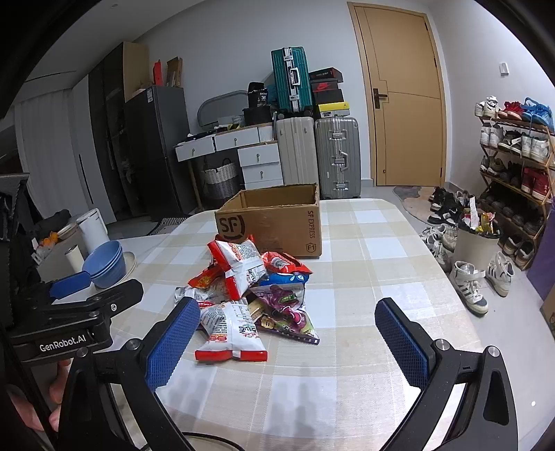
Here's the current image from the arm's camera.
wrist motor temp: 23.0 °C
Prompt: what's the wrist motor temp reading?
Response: 23.0 °C

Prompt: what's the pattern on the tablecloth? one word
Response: Checkered

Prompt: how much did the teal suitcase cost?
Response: Can't tell the suitcase's price from a photo.

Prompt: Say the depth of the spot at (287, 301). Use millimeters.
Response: 302

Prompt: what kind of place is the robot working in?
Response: It's an indoor room with a table in the middle and shoes along the right side.

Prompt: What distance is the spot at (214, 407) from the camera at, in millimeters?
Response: 199

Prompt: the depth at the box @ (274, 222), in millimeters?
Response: 425

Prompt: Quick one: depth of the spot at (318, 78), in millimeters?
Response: 1589

